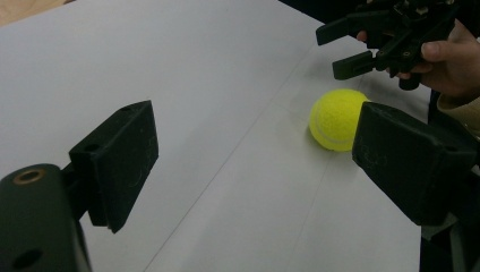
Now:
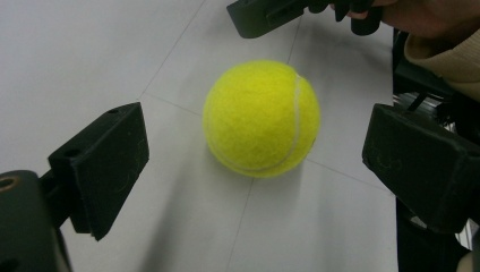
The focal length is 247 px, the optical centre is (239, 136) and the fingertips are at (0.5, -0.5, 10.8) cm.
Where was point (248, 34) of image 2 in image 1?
[340, 77]
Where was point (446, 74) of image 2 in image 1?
[467, 122]
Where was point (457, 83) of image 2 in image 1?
[475, 130]
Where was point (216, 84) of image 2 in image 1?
[319, 100]
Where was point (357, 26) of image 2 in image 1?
[403, 83]
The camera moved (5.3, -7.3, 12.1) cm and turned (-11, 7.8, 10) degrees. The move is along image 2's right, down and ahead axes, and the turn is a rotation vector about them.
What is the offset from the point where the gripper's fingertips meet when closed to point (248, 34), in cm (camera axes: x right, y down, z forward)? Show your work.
Match in image 1: (340, 77)
Lens distortion: small
Without the rotation = (340, 77) rotated by (11, -7.8, -10) degrees = (292, 13)
Disparity in x = 292 - 248 = 44 px
Pixels from centre = 292 - 239 = 53 px
Depth = (focal length * move right - pixels from centre * move ahead) / disparity = (247 * 5.3 - 53 * 12.1) / 44 = (1309.1 - 641.3) / 44 = 667.8 / 44 = 15.2 cm
Right of the camera = (x - centre x) * depth / focal length = (248 - 239) * 15.2 / 247 = 0.6 cm
Down from the camera = (y - centre y) * depth / focal length = (34 - 136) * 15.2 / 247 = -6.3 cm
From the fingertips = (right, down, depth) - fingertips = (0.6, -6.3, 15.2) - (0.5, -0.5, 10.8) = (0.1, -5.8, 4.4) cm
Is that point where the fingertips would close? no
